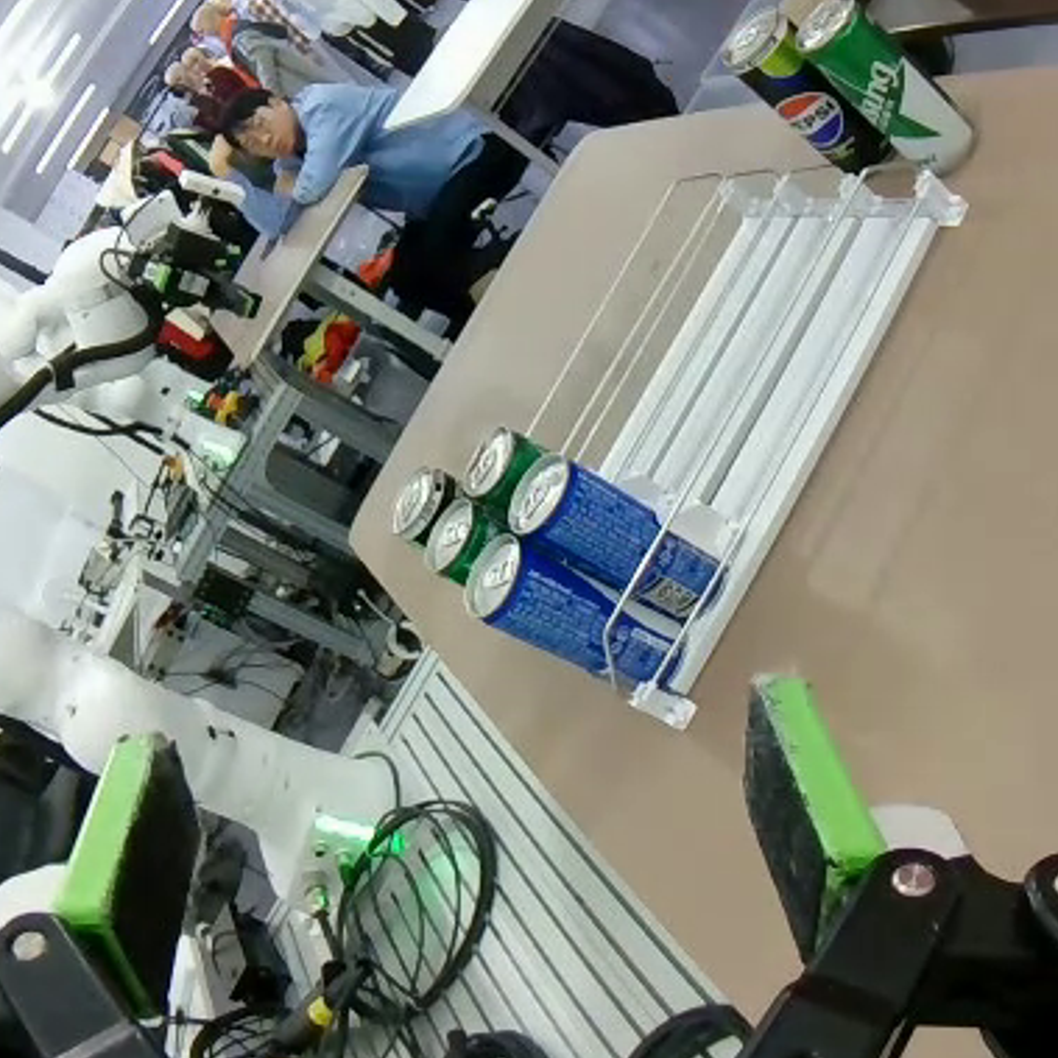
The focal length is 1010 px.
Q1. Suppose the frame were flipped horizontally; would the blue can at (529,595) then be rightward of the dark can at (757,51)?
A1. Yes

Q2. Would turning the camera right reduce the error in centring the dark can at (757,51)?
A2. Yes

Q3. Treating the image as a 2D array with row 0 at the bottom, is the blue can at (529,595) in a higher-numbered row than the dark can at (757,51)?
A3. No

